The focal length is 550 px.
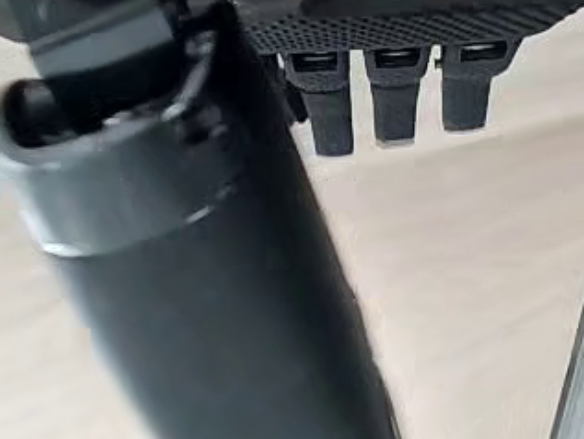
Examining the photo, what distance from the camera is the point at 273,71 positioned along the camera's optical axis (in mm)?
94

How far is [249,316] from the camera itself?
2.28 inches

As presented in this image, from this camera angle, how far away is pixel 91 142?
51 mm

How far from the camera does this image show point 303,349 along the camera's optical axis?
61mm

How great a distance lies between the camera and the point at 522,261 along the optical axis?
2.074 feet

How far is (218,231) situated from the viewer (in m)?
0.06

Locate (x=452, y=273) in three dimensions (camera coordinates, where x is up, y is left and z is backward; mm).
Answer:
(-56, -166, -570)

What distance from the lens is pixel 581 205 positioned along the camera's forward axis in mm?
654

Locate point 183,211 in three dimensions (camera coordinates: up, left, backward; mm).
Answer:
(1, 10, -53)

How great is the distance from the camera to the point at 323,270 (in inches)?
2.49

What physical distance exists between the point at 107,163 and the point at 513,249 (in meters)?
0.62

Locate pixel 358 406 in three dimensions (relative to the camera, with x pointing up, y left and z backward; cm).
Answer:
(-2.2, -0.8, -6.6)

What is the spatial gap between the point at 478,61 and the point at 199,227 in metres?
0.09

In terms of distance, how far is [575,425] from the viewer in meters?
0.85
